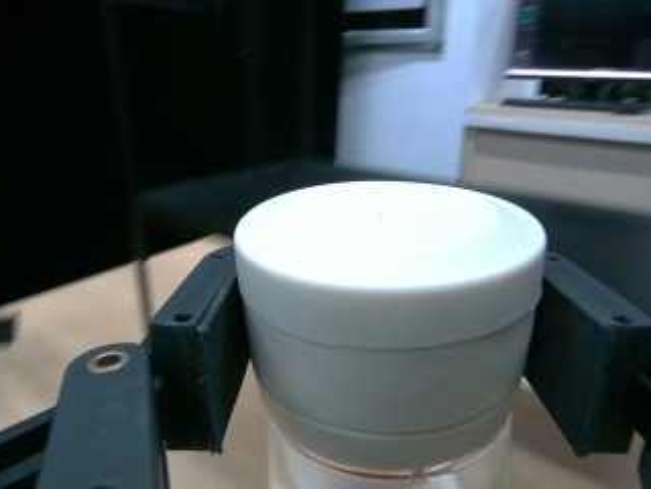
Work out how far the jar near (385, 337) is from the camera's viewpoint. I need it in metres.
0.065 m
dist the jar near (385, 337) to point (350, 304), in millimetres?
7 mm
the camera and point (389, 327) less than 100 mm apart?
Yes
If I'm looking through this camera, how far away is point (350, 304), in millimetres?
64 mm
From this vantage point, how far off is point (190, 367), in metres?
0.071 m
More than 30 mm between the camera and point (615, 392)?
Yes
